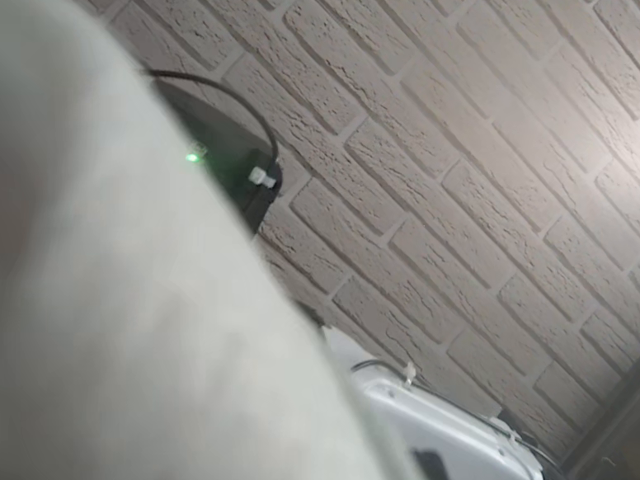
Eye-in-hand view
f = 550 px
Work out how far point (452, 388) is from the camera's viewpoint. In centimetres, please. The camera is 71.4 centimetres from point (452, 388).
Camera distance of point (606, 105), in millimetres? That's 636 millimetres.
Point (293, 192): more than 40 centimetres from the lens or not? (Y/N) Y.
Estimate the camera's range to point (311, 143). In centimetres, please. The depth is 63.5 centimetres.
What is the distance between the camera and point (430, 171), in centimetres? I'd say 64.6 centimetres.
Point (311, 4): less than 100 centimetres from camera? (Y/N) Y.
